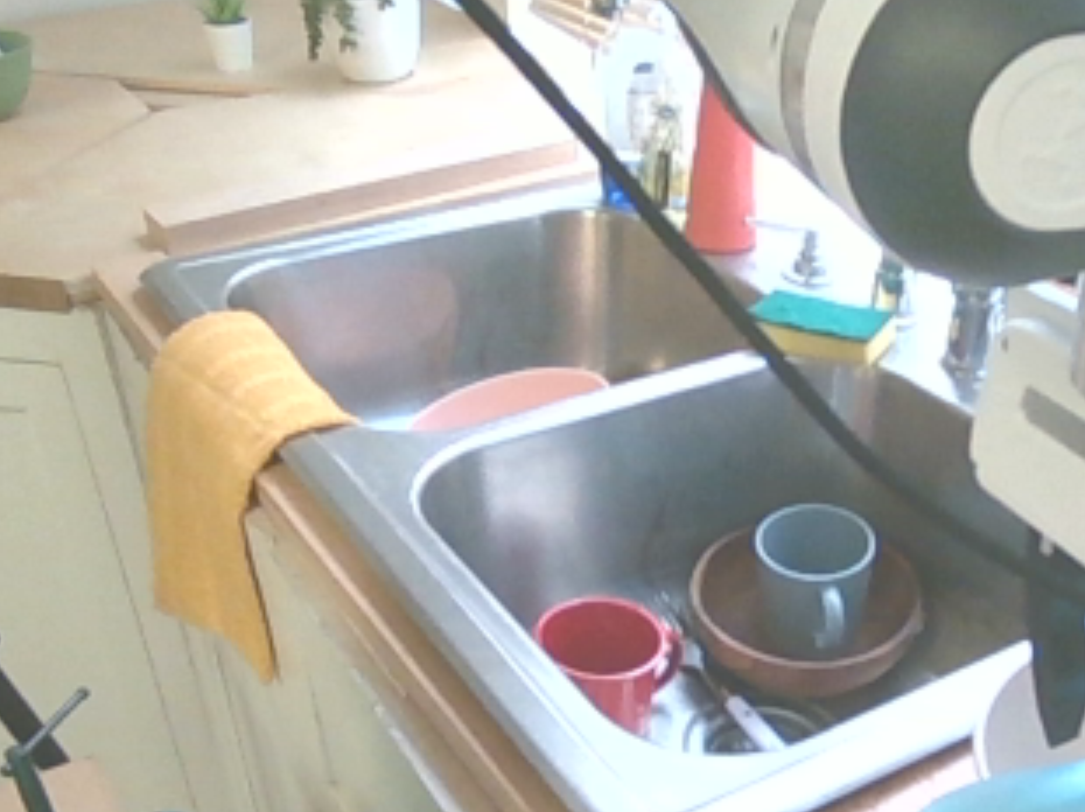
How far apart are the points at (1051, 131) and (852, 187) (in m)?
0.048
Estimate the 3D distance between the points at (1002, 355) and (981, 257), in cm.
16.7
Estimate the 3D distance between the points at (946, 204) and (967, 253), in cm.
1.6
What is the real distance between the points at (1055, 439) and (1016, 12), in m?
0.203
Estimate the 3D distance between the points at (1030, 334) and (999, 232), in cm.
16.0
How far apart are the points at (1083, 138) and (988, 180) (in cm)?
2.3
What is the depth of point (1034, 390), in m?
0.488
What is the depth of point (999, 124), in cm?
31.0
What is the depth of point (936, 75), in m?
0.306
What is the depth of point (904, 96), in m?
0.310
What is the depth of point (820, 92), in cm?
33.3
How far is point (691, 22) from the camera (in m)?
0.410
